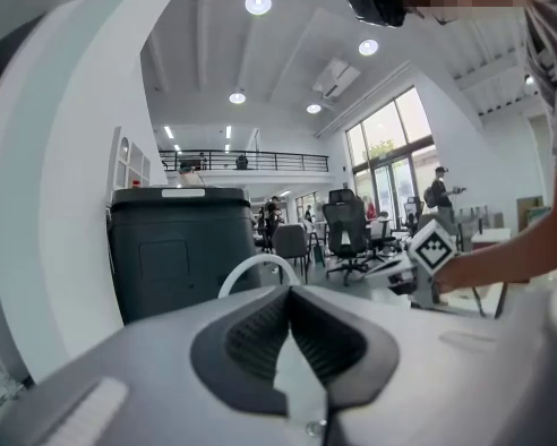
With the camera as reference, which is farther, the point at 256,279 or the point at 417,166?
the point at 417,166

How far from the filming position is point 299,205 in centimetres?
730.1

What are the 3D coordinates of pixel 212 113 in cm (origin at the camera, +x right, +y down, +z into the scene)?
(-257.0, -409.1, 543.5)

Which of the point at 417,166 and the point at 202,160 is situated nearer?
the point at 417,166

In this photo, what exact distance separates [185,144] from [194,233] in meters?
8.30

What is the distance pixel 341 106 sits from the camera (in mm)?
5194

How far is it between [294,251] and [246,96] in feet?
21.00

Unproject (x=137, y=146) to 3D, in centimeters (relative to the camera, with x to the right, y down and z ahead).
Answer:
(-181.7, -91.9, 167.9)

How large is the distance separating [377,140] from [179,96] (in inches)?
298.10

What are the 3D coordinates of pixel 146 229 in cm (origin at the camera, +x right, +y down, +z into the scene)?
(-42.1, 3.0, 47.3)

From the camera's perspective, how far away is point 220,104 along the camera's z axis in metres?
5.39

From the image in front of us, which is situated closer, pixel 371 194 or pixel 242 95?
pixel 242 95

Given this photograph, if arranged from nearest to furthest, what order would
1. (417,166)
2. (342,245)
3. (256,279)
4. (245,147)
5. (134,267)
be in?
(134,267) < (256,279) < (342,245) < (417,166) < (245,147)

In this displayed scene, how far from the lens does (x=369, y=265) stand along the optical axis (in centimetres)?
248.9

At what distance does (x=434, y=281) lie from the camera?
24.3 centimetres

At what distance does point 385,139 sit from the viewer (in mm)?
4780

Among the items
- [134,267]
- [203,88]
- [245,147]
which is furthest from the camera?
[245,147]

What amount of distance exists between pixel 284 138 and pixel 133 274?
7094mm

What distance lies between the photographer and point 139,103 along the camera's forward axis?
5.520 ft

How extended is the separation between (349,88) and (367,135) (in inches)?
73.14

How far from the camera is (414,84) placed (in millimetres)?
3073

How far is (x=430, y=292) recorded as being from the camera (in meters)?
0.26

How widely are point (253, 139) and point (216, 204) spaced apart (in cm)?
737.4
